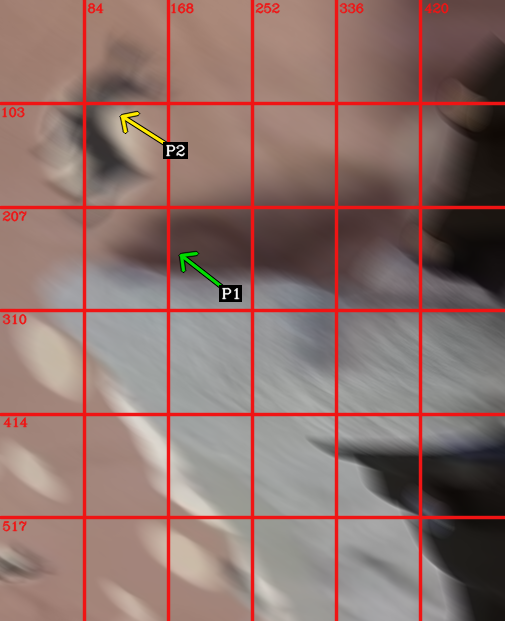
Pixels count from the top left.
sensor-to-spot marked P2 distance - 0.232 m
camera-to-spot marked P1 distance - 0.250 m
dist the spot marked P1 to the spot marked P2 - 0.080 m
